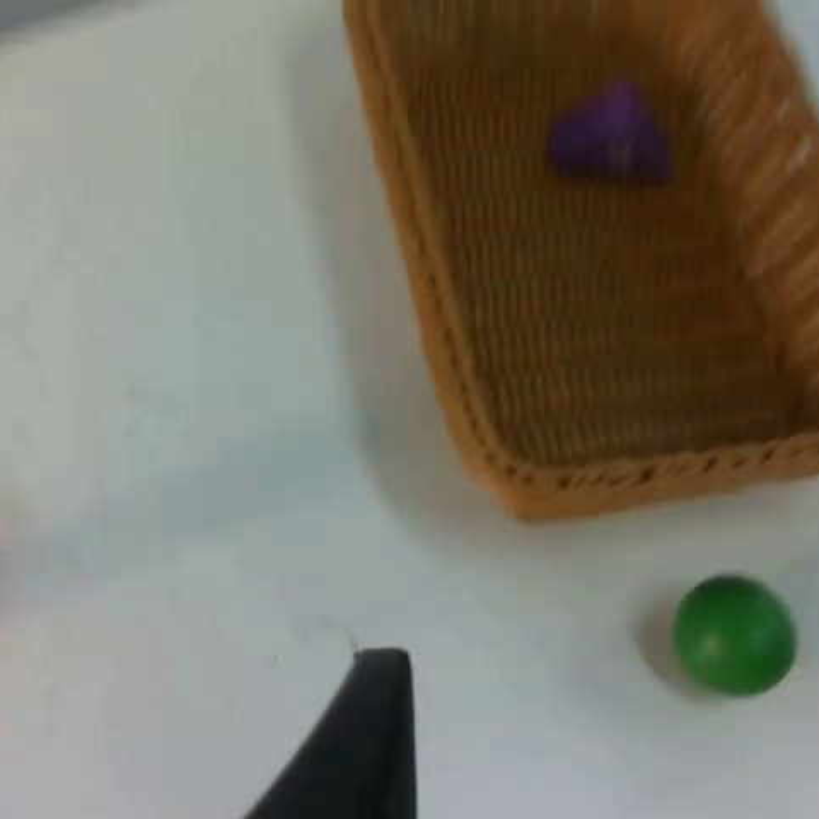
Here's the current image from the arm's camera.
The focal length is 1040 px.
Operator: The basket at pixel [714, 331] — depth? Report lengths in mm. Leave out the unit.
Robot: 478
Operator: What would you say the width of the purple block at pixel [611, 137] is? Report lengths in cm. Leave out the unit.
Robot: 5.3
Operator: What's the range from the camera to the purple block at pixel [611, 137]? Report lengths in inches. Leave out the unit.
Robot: 19.7
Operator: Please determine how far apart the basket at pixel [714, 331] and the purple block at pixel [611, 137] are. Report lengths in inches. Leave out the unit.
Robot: 4.2
